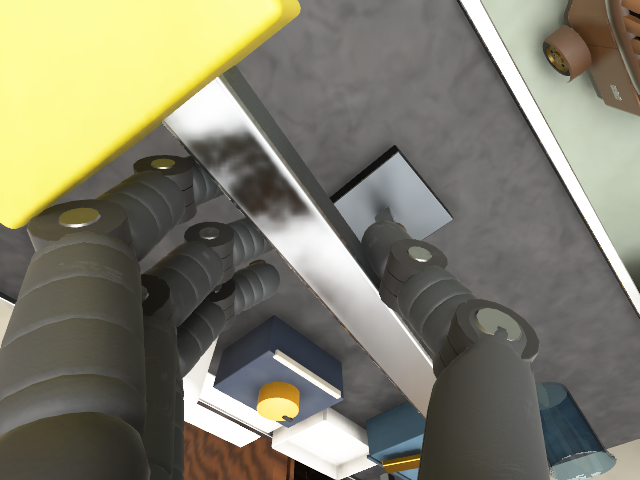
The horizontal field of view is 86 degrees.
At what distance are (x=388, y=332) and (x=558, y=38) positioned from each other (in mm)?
1158

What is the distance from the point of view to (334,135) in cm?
32.9

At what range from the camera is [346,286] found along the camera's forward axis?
125 mm

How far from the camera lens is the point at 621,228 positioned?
1389mm

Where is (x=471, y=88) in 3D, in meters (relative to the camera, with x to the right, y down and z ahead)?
(0.135, -0.135, 0.306)

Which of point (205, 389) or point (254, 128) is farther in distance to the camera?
point (205, 389)

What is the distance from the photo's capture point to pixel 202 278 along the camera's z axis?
4.01 inches

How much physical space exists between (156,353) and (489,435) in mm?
69

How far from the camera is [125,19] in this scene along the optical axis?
5.0 cm

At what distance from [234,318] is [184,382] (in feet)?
0.880

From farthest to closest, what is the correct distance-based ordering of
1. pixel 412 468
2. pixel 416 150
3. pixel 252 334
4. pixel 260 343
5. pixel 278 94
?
pixel 412 468 → pixel 252 334 → pixel 260 343 → pixel 416 150 → pixel 278 94

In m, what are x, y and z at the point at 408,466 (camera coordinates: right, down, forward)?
(0.140, 0.357, 0.544)

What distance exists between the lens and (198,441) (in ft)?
2.969

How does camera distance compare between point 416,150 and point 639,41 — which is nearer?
point 416,150

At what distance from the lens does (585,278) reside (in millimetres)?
428

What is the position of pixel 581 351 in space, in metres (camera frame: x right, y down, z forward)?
(0.384, 0.164, 0.506)

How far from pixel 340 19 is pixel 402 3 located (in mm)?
50

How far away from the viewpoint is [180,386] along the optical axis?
0.098 metres

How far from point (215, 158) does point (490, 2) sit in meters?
1.200

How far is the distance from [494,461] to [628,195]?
170.1 centimetres

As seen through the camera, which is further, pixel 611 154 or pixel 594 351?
pixel 611 154

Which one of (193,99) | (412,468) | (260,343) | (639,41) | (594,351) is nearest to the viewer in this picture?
(193,99)

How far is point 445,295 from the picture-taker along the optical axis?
0.100 meters
